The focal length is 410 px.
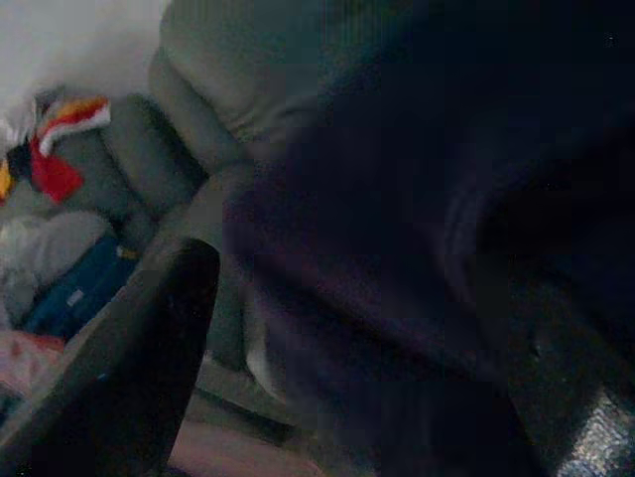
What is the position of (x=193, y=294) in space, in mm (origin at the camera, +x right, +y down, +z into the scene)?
(-26, 11, 83)

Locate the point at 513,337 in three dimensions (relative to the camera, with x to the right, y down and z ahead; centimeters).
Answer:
(3.6, 1.8, 7.5)

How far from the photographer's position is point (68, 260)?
0.996 meters

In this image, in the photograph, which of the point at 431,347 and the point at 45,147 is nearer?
the point at 431,347

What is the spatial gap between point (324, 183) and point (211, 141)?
101.9cm

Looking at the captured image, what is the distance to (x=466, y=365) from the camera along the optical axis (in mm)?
94

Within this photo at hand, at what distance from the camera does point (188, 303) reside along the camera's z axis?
7.8 cm

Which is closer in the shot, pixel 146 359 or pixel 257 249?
pixel 146 359

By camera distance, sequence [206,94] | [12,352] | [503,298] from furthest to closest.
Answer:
[206,94] > [12,352] > [503,298]

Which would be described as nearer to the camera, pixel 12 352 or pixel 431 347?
pixel 431 347

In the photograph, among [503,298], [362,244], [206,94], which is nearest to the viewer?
[503,298]

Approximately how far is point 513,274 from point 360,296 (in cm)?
3.7

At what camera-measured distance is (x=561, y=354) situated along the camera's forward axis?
62 millimetres

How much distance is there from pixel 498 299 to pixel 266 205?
0.200 feet

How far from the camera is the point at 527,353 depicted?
7.0cm

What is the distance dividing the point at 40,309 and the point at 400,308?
1035 mm

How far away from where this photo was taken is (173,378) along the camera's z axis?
0.229ft

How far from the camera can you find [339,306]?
0.349 feet

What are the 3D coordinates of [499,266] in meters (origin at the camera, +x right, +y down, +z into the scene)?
(0.039, 0.005, 0.087)

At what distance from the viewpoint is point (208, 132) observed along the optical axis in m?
1.033

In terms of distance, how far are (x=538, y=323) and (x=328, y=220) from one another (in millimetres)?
51

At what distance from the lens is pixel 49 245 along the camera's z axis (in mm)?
981

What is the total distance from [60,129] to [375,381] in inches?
50.23
